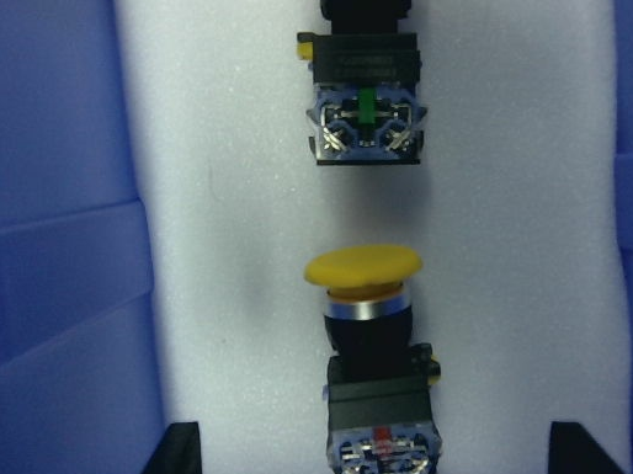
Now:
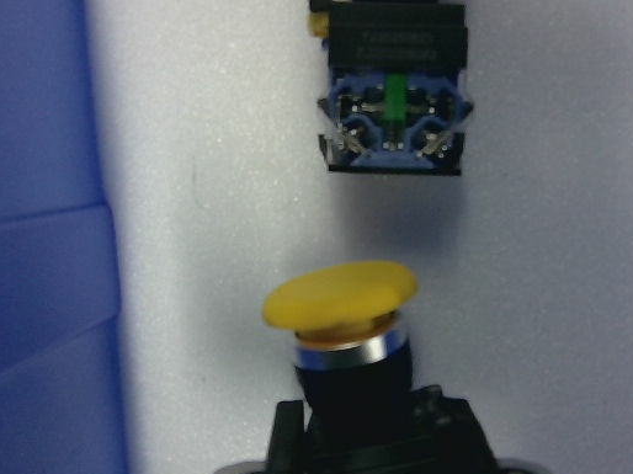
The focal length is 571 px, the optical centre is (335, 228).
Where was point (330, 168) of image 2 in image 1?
[318, 162]
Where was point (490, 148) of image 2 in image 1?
[448, 142]
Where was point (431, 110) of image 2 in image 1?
[395, 114]
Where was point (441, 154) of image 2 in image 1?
[404, 148]
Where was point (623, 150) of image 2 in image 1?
[556, 139]
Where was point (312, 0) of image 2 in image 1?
[299, 34]
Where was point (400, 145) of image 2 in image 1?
[372, 143]
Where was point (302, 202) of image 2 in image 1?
[298, 192]
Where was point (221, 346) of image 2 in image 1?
[237, 313]
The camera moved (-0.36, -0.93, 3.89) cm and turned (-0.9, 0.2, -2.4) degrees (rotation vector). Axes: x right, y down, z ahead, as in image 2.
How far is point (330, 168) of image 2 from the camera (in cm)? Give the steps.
In image 1: (318, 162)
Lens distortion: small
Without the rotation = (318, 162) rotated by (0.9, -0.2, 2.4) degrees = (319, 152)
Disparity in y = 152 - 168 = -16 px
Pixels from centre = 152 - 228 = -76 px
Depth = (focal length × move down - pixels from centre × move ahead) / disparity = (571 × (-0.93) - (-76) × 3.89) / (-16) = (-531.03 - (-295.64)) / (-16) = -235.39 / (-16) = 14.7 cm
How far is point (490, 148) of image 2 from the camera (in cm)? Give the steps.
In image 1: (448, 142)
Lens distortion: small
Without the rotation = (448, 142) rotated by (0.9, -0.2, 2.4) degrees = (450, 138)
Disparity in x = 450 - 490 = -40 px
Pixels from centre = 450 - 335 = 115 px
Depth = (focal length × move right - pixels from centre × move ahead) / disparity = (571 × (-0.36) - 115 × 3.89) / (-40) = (-205.56 - 447.35) / (-40) = -652.91 / (-40) = 16.3 cm
